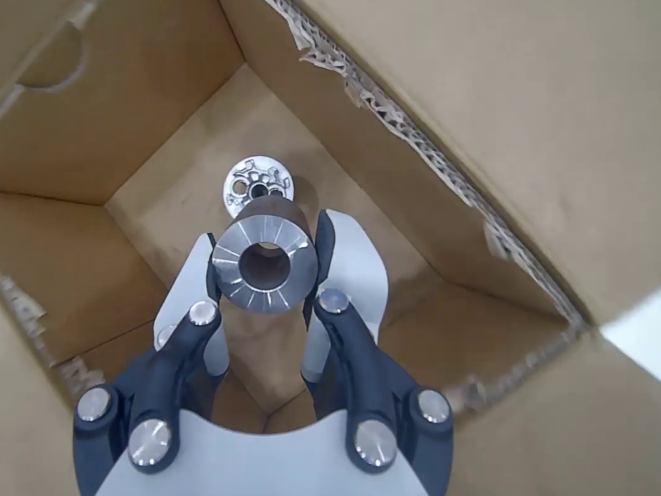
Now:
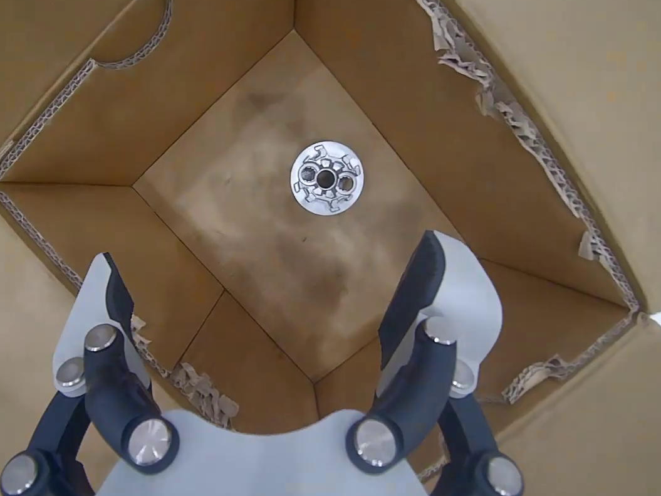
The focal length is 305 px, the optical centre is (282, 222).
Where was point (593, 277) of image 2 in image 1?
[515, 281]
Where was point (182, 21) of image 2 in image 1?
[102, 52]
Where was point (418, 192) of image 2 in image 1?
[372, 208]
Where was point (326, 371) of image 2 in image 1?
[281, 403]
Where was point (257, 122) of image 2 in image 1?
[212, 145]
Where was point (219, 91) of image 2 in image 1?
[176, 118]
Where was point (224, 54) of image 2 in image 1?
[166, 83]
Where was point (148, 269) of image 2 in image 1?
[84, 276]
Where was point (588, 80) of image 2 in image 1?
[445, 51]
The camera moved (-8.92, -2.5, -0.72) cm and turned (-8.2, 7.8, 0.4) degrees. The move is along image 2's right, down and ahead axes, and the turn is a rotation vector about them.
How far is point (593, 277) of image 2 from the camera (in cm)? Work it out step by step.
Match in image 1: (515, 281)
Lens distortion: too large to triangulate
Estimated depth ≈ 16.9 cm
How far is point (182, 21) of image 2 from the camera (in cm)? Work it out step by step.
Match in image 1: (102, 52)
Lens distortion: too large to triangulate
Estimated depth ≈ 16.7 cm
